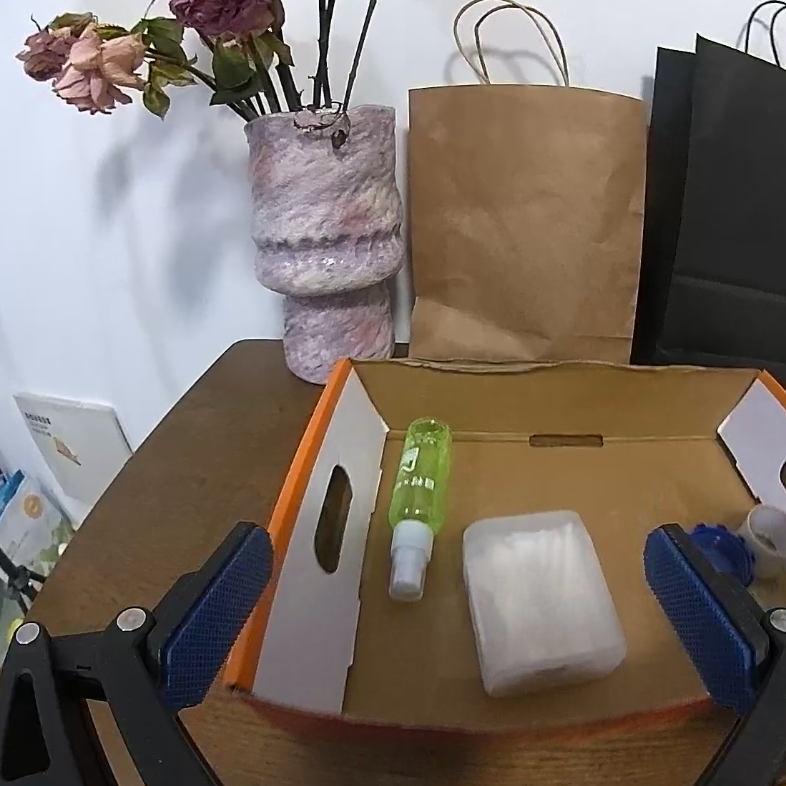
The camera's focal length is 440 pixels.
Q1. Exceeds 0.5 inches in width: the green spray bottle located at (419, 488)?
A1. yes

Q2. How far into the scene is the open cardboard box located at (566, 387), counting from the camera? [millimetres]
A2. 301 millimetres

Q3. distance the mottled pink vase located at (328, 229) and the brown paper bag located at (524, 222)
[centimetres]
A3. 15.5 centimetres

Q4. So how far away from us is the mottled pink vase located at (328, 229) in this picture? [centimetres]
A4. 29.4 centimetres

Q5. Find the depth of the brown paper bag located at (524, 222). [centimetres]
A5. 33.6 centimetres

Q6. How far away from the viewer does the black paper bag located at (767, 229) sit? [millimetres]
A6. 268 millimetres

